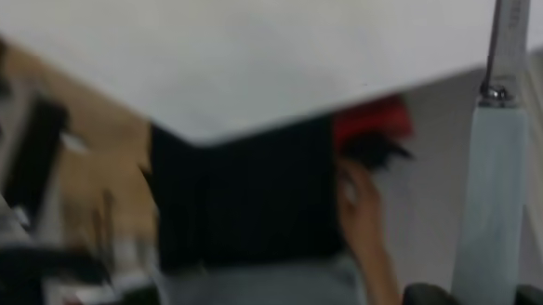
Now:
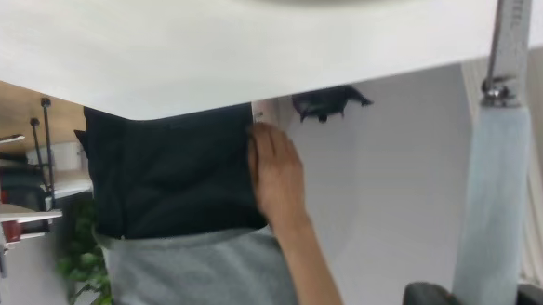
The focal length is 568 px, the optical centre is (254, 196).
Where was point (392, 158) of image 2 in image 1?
[439, 209]
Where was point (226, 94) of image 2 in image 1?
[269, 106]
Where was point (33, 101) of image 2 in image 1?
[97, 195]
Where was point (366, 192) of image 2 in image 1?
[416, 244]
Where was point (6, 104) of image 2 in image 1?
[73, 198]
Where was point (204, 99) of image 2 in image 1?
[250, 113]
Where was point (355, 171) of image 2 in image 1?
[403, 224]
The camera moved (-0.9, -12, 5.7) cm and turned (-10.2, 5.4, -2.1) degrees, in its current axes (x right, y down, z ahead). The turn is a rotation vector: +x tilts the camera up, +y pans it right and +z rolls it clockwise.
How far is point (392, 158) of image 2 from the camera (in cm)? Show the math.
In image 1: (439, 209)
Lens distortion: small
Without the rotation = (439, 209) rotated by (10.2, -5.4, 2.1) degrees = (384, 114)
Disparity in y = 114 - 158 = -44 px
Pixels from centre = 114 - 196 = -82 px
Depth = (focal length · move down - pixels from centre · move ahead) / disparity = (568 · (-12) - (-82) · 5.7) / (-44) = (-6816 - (-467.4)) / (-44) = -6348.6 / (-44) = 144.3 cm
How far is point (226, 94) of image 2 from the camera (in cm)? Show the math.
In image 1: (269, 106)
Lens distortion: small
Without the rotation = (269, 106) rotated by (10.2, -5.4, 2.1) degrees = (220, -2)
Disparity in y = -2 - 94 = -96 px
Pixels from centre = -2 - 196 = -198 px
Depth = (focal length · move down - pixels from centre · move ahead) / disparity = (568 · (-12) - (-198) · 5.7) / (-96) = (-6816 - (-1128.6)) / (-96) = -5687.4 / (-96) = 59.2 cm
